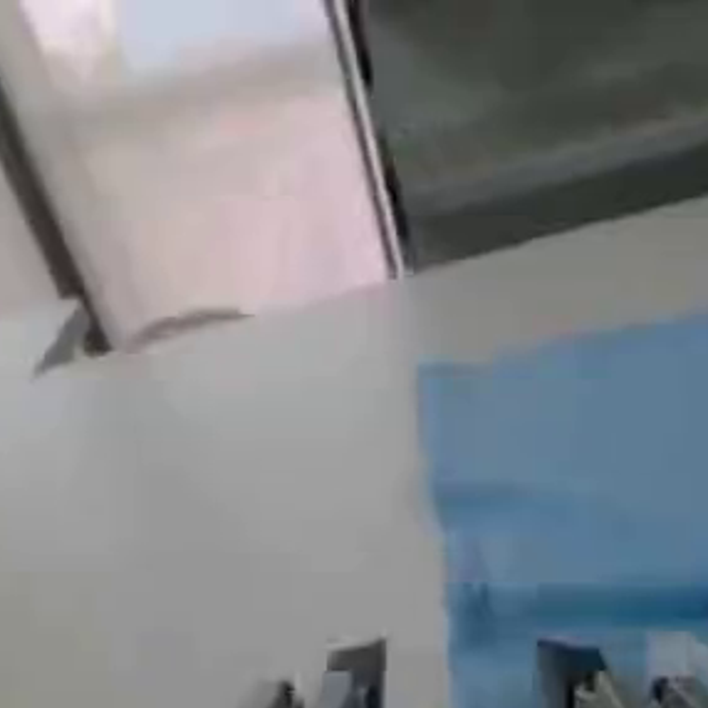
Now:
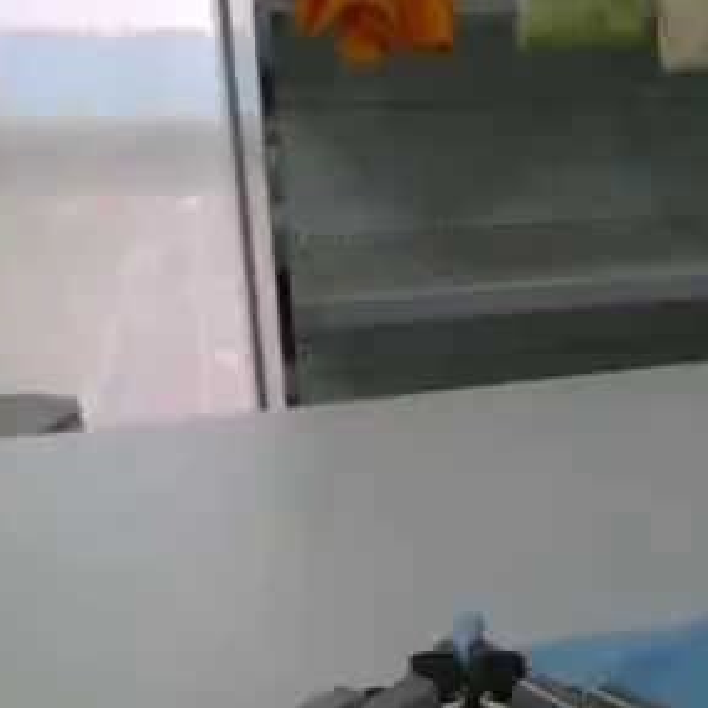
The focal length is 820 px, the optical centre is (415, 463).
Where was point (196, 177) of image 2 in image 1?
[312, 92]
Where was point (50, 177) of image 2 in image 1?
[190, 113]
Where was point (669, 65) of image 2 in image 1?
out of view
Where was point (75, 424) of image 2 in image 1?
[243, 317]
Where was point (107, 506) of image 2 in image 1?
[269, 361]
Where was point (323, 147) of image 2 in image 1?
[417, 38]
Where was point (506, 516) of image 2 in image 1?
[532, 331]
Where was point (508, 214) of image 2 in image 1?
[603, 67]
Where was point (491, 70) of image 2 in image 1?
out of view
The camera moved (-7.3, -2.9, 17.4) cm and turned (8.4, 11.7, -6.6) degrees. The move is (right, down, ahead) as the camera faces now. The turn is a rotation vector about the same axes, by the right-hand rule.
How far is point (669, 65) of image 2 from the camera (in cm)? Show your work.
In image 1: out of view, so can't triangulate
Estimated depth ≈ 103.6 cm
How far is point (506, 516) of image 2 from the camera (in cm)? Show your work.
In image 1: (532, 331)
Lens distortion: small
With the camera's turn undone = (532, 331) rotated by (-8.4, -11.7, 6.6) degrees = (371, 458)
Parallax in x = 371 − 506 = -135 px
Pixels from centre = 371 − 415 = -44 px
Depth = (focal length × move right − pixels from centre × move ahead) ÷ parallax = (820 × (-7.3) − (-44) × 17.4) ÷ (-135) = (-5986 − (-765.6)) ÷ (-135) = -5220.4 ÷ (-135) = 38.7 cm
